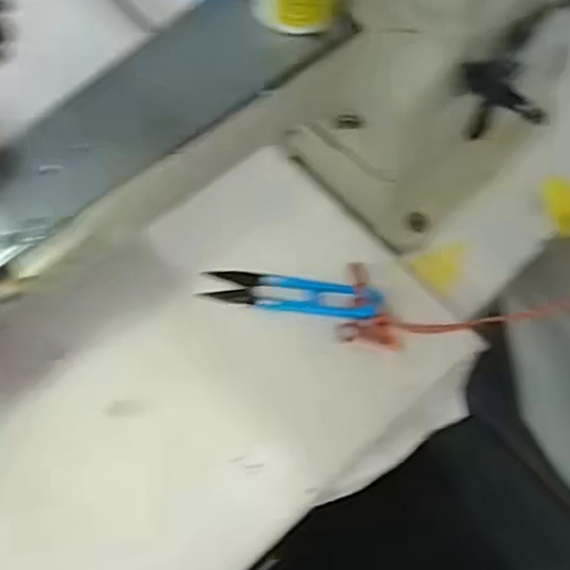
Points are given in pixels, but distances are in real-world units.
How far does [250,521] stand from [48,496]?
106mm

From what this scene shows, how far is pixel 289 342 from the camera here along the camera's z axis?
0.386 metres

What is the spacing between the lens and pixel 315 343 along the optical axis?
1.261 feet

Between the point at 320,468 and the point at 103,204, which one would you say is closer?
the point at 103,204

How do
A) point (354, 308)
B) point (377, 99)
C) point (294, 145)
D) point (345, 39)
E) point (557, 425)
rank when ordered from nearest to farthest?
point (345, 39), point (377, 99), point (354, 308), point (294, 145), point (557, 425)

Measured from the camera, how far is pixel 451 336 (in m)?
0.398

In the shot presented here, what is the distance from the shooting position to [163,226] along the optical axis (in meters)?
0.415

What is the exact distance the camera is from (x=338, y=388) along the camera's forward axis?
37.9 cm

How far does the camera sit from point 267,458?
36.1 cm

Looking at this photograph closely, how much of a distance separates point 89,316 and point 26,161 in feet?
0.450

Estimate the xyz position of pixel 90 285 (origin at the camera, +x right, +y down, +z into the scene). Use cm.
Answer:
(-11.2, 0.0, 40.0)

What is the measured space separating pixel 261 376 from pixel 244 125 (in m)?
0.141

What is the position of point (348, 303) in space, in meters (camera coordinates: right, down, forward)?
(0.036, 0.010, 0.394)

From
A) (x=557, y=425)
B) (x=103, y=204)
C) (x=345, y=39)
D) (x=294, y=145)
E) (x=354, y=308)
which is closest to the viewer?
(x=103, y=204)

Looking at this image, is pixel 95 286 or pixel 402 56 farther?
pixel 95 286

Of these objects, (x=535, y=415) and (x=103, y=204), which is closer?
(x=103, y=204)

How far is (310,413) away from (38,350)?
0.507 feet

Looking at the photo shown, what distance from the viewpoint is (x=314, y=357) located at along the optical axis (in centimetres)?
38.1

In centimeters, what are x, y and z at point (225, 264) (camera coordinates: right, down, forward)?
(-3.5, -1.2, 40.8)

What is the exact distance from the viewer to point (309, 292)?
1.310 ft

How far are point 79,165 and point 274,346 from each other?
153 millimetres

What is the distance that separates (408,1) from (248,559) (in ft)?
0.915

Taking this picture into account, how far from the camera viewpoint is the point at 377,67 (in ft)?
1.117
